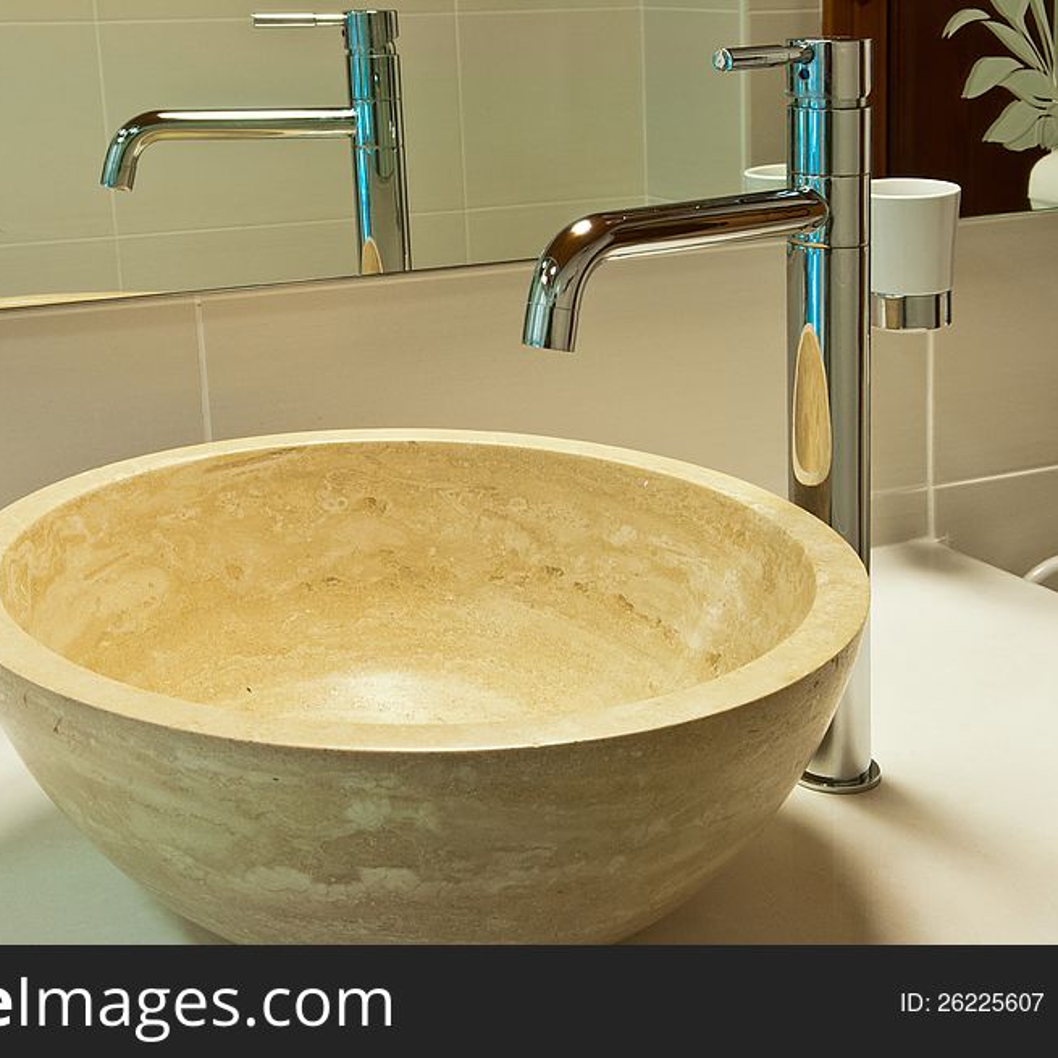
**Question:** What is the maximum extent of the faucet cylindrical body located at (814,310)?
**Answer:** Best guess, 35.9cm.

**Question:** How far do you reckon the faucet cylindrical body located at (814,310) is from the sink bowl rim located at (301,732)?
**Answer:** That's roughly 38.1cm.

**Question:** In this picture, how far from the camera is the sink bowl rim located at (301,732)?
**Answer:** Looks like 96.8cm.

